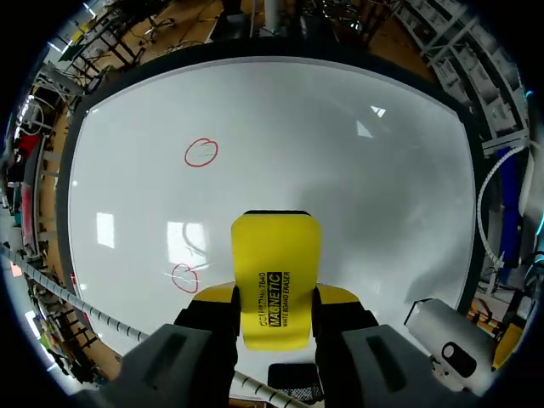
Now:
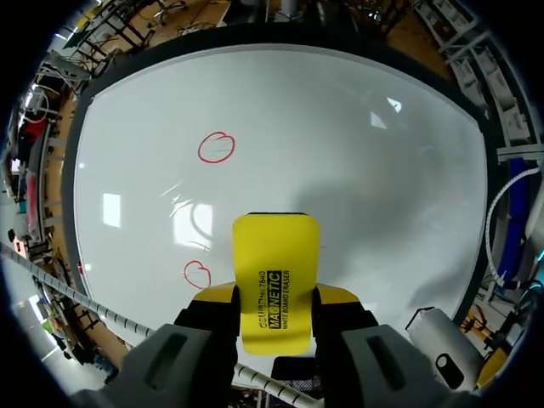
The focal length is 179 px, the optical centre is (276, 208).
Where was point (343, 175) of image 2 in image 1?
[330, 178]
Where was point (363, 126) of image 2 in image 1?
[347, 129]
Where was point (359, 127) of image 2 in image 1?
[343, 131]
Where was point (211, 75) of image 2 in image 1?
[200, 87]
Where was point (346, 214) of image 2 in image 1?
[335, 216]
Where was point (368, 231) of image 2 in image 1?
[358, 232]
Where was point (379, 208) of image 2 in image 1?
[368, 209]
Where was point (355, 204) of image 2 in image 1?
[343, 206]
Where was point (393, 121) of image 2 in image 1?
[378, 123]
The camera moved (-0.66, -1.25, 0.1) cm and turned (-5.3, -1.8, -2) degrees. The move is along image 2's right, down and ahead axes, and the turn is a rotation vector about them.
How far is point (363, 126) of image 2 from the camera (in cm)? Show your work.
Same point in image 1: (347, 129)
Lens distortion: too large to triangulate
Depth ≈ 17.2 cm
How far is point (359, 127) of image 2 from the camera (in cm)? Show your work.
Same point in image 1: (343, 131)
Lens distortion: too large to triangulate
Depth ≈ 17.3 cm
